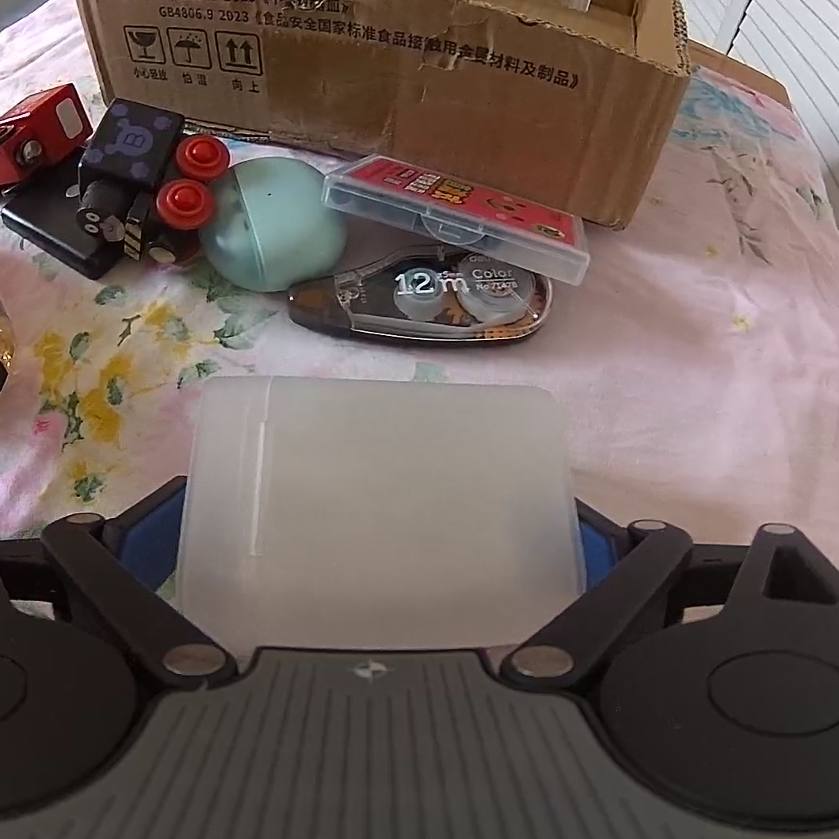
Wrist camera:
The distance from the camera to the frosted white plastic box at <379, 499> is 10.4 cm.
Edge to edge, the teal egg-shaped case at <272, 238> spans 4.4 cm.
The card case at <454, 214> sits 18.0 cm from the camera.
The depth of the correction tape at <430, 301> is 18.7 cm.
